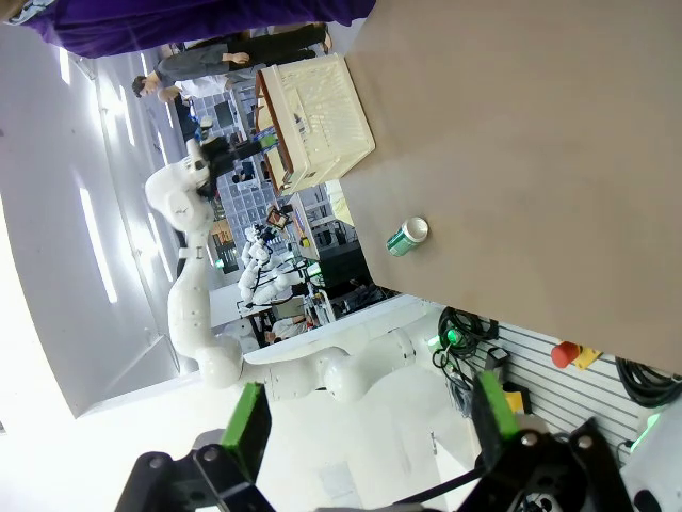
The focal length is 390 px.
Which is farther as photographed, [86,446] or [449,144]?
[86,446]

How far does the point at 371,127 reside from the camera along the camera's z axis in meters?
0.80

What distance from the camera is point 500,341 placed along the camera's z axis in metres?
0.81

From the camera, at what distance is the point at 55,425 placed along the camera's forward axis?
1606 millimetres

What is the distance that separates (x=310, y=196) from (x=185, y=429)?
240.9 cm

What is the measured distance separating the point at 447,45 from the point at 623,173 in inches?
11.78

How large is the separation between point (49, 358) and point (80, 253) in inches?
42.85

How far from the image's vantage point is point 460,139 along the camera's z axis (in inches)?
20.32

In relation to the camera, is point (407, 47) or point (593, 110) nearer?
point (593, 110)

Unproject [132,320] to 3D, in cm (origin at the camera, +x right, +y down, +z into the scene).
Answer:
(-191.1, 50.1, 307.8)

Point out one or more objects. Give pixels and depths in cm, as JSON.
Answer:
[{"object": "green can", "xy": [405, 236], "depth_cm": 72.6}]

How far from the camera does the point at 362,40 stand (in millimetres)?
674

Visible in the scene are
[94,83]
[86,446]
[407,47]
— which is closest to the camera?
[407,47]

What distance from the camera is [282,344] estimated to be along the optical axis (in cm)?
203.6

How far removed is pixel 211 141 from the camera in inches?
34.15

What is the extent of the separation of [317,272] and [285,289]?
0.36 m

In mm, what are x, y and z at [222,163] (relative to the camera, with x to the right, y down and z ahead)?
(-303, -246, 890)

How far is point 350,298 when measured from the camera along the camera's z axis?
136.07 inches
